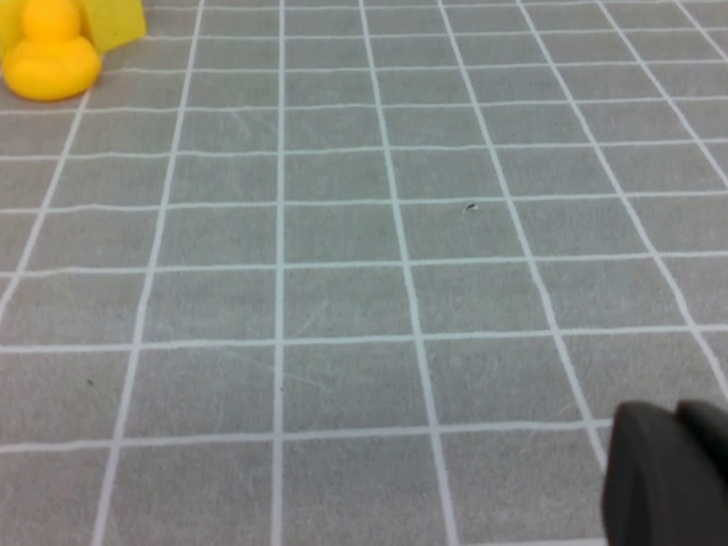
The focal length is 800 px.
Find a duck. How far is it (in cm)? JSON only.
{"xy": [52, 65], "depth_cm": 40.4}
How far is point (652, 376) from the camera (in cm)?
28.5
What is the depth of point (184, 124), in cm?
39.9
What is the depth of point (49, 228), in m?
0.336
